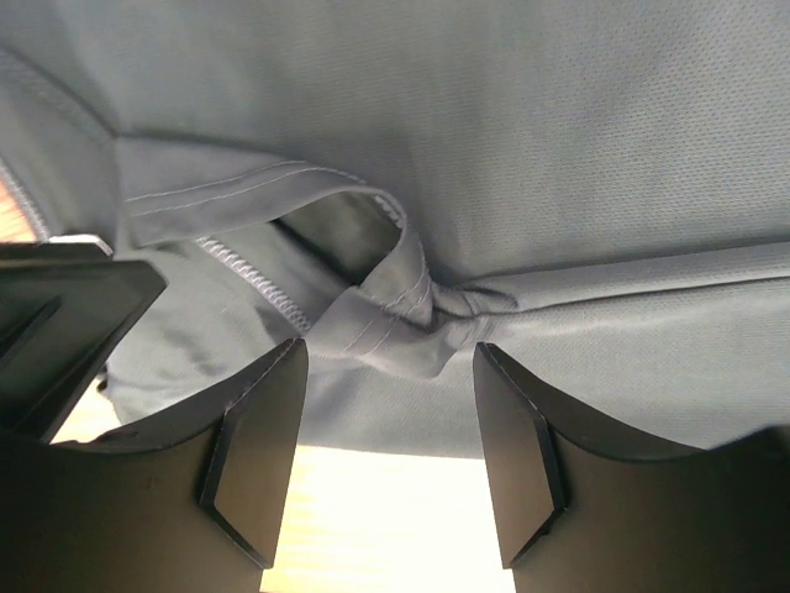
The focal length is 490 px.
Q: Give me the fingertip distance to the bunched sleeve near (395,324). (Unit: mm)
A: 18
